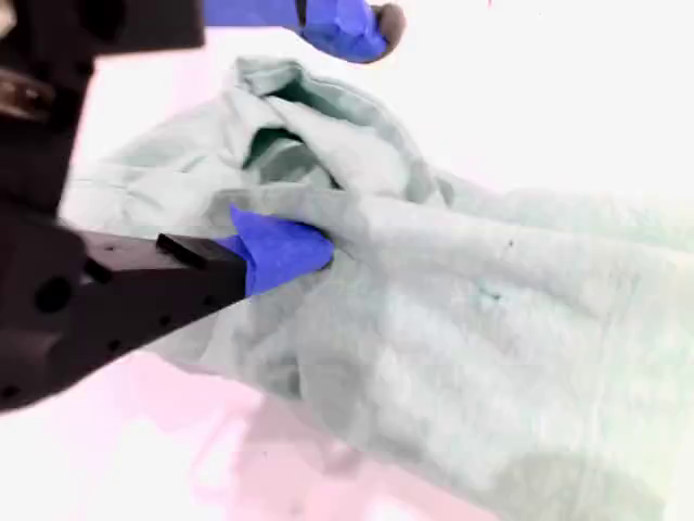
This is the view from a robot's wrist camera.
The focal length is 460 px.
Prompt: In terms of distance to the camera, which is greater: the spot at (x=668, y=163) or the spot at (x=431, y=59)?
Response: The spot at (x=431, y=59).

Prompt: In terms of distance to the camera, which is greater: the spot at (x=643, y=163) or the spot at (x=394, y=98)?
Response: The spot at (x=394, y=98).

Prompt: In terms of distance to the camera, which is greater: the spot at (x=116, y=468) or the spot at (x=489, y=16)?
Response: The spot at (x=116, y=468).

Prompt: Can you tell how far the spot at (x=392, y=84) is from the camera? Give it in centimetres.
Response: About 19.7 centimetres.

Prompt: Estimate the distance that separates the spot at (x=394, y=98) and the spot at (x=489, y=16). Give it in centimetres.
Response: About 4.7 centimetres.

